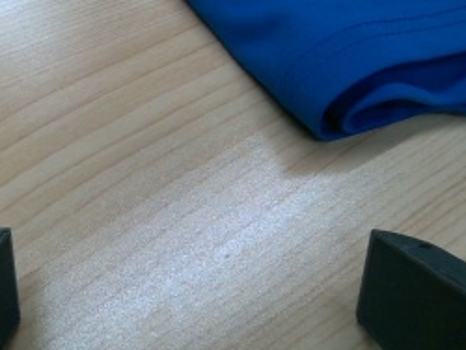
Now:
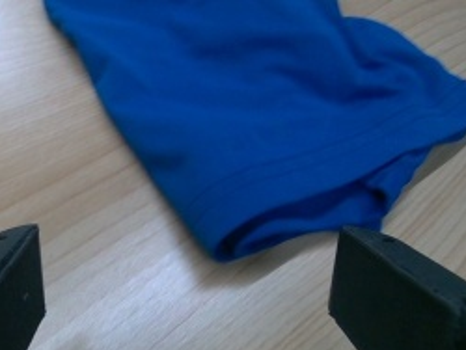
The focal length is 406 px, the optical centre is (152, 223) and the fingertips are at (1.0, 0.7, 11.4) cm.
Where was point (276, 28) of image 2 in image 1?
out of view
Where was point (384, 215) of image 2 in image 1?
out of view
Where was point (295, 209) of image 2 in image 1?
[416, 74]
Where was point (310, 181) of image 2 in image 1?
[437, 41]
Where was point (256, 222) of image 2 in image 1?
[369, 85]
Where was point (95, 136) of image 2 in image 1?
[168, 16]
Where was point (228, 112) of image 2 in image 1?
out of view
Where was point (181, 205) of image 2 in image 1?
[271, 81]
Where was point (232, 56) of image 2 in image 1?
out of view
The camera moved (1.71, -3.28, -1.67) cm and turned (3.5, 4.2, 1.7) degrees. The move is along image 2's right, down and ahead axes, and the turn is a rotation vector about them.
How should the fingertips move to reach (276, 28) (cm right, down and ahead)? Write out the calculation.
Same point in image 1: out of view, so can't triangulate
Estimated depth ~ 19.3 cm
Right of the camera = (x - centre x) * depth / focal length = (276 - 152) * 19.3 / 406 = 5.9 cm
Down from the camera = (y - centre y) * depth / focal length = (28 - 223) * 19.3 / 406 = -9.3 cm
Offset = (right, down, depth) - fingertips = (5.9, -9.3, 19.3) - (1.0, 0.7, 11.4) = (4.9, -10.0, 7.9) cm
Between the fingers? no
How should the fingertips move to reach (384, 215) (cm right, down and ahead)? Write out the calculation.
Same point in image 1: out of view, so can't triangulate
Estimated depth ~ 14.7 cm
Right of the camera = (x - centre x) * depth / focal length = (384 - 152) * 14.7 / 406 = 8.4 cm
Down from the camera = (y - centre y) * depth / focal length = (215 - 223) * 14.7 / 406 = -0.3 cm
Offset = (right, down, depth) - fingertips = (8.4, -0.3, 14.7) - (1.0, 0.7, 11.4) = (7.4, -1.0, 3.3) cm
Between the fingers? no
